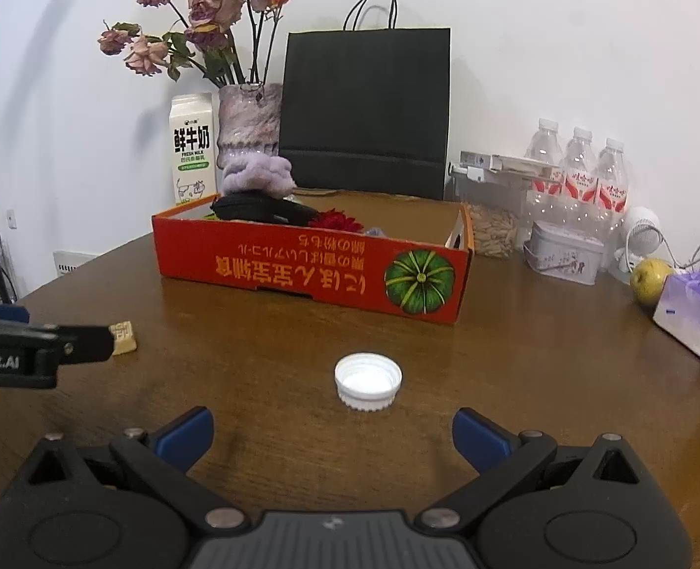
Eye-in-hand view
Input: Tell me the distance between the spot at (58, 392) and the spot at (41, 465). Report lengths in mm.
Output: 194
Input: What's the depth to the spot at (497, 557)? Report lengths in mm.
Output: 41
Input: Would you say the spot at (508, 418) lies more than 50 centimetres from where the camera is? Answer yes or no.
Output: no
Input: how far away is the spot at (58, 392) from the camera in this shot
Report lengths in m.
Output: 0.191
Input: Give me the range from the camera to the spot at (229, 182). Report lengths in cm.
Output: 35.6
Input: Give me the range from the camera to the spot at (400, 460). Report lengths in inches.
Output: 6.9
